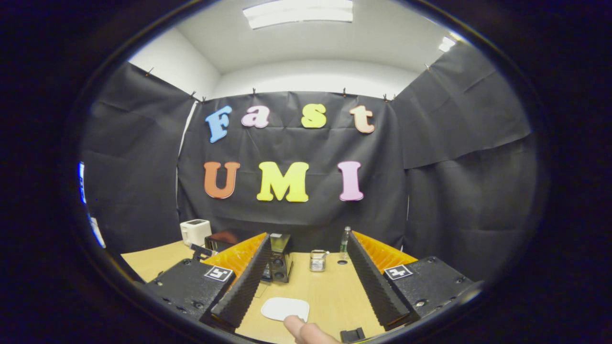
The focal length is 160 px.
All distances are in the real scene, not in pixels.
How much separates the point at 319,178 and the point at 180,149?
4.131ft

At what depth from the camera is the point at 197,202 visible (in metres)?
0.947

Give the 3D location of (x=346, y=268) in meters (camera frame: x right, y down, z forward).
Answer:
(0.194, 0.522, 0.611)

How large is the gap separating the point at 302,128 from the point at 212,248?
108.0 cm

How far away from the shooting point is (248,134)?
1.123m

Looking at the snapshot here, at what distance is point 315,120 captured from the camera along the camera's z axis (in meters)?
1.180

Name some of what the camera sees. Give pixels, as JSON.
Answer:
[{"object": "plate", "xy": [285, 308]}]

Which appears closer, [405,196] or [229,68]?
[405,196]

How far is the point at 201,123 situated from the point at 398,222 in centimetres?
188.2

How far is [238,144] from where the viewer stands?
1.102 meters

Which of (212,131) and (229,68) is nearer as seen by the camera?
(212,131)

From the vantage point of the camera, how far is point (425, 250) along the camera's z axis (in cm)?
61.5

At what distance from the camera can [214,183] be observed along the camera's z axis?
101.0 cm

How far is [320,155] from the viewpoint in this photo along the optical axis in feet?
3.657

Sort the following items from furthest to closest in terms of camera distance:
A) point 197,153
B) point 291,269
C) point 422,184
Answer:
1. point 197,153
2. point 422,184
3. point 291,269

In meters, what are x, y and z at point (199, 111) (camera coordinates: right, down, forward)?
(-1.065, -0.717, 1.128)

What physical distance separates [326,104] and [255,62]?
5.481 ft

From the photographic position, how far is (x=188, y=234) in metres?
0.644
